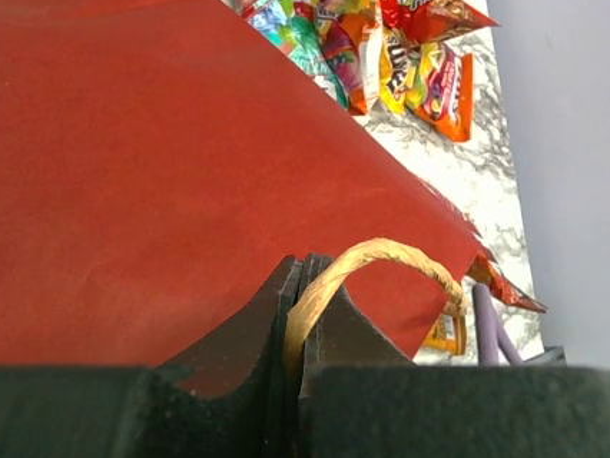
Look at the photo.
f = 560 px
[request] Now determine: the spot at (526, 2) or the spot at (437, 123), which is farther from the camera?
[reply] the spot at (526, 2)
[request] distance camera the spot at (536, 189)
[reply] 888 mm
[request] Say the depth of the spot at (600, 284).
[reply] 823 mm
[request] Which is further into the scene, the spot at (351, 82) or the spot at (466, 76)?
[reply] the spot at (466, 76)
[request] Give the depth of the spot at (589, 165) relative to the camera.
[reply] 828 mm
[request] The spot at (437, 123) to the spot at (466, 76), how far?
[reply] 101 mm
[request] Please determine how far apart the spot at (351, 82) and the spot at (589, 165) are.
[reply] 485 mm
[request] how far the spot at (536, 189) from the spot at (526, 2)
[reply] 313 mm
